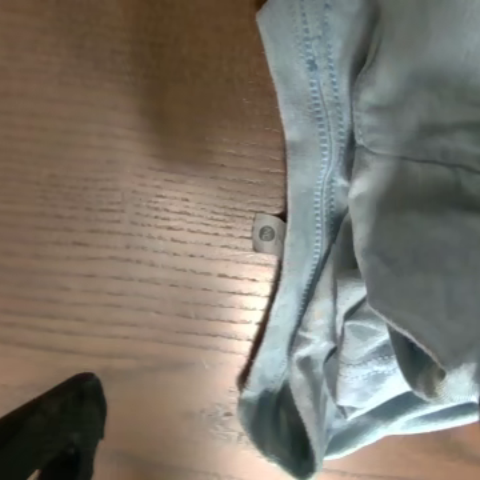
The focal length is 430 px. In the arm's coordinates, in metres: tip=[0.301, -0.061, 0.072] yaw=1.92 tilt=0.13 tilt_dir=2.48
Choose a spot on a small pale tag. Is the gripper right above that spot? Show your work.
Small pale tag: at (268, 226)
Going straight down, the gripper lands at: (268, 245)
Offset right in the picture ≈ 0.001 m
Offset up in the picture ≈ 0.008 m
Picture right, in the arm's axes = (cos(yaw), sin(yaw)) = (cos(1.92), sin(1.92)) = (-0.342, 0.940)
Picture up, in the arm's axes = (-sin(yaw), cos(yaw)) = (-0.940, -0.342)
Move = offset right × picture right + offset up × picture up = 0.001 × (-0.342, 0.940) + 0.008 × (-0.940, -0.342) = (-0.008, -0.002) m
New position = tip + move = (0.301, -0.061) + (-0.008, -0.002) = (0.293, -0.063) m
Distance to move = √((-0.008)² + (-0.002)²) = 0.008 m
Lined up (within 0.02 m)? 0.008 < 0.02, so yes
